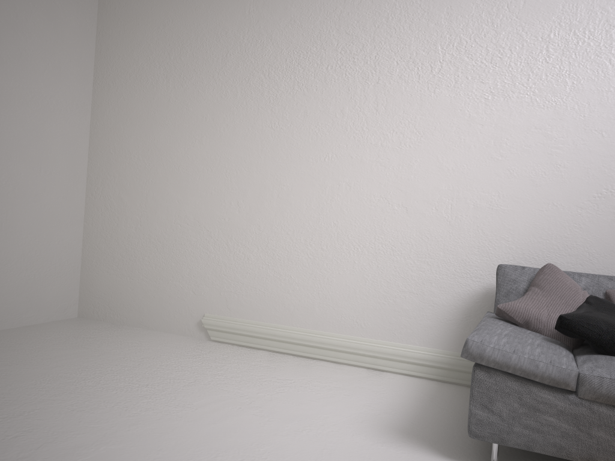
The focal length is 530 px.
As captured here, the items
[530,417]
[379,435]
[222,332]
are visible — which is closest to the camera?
[530,417]

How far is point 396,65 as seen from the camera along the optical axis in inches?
134

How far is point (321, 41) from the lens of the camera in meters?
3.59

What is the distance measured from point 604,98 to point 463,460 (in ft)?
6.85

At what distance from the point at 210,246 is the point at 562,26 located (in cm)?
268

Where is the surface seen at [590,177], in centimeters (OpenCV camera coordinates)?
(146, -30, 297)

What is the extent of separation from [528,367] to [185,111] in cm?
305

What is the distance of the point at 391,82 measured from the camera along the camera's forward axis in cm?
340

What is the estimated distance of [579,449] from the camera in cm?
193

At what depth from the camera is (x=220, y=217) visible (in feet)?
12.7

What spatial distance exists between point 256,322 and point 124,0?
9.04 ft

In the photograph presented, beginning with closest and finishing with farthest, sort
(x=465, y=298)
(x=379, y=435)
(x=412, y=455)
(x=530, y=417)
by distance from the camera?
(x=530, y=417) → (x=412, y=455) → (x=379, y=435) → (x=465, y=298)

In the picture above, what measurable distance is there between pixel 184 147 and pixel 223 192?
494 millimetres

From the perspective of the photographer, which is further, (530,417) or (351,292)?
(351,292)

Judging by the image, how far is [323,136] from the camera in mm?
3573

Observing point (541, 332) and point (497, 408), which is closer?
point (497, 408)

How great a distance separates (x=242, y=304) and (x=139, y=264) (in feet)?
3.15

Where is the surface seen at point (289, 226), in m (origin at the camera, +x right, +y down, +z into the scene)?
(-0.27, -0.03, 3.66)

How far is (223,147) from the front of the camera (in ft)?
12.7

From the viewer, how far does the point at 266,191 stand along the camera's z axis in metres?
3.73

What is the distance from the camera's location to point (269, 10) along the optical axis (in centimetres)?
374

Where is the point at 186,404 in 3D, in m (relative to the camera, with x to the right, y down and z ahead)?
(-0.68, 0.83, 2.55)

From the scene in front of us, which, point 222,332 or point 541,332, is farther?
point 222,332
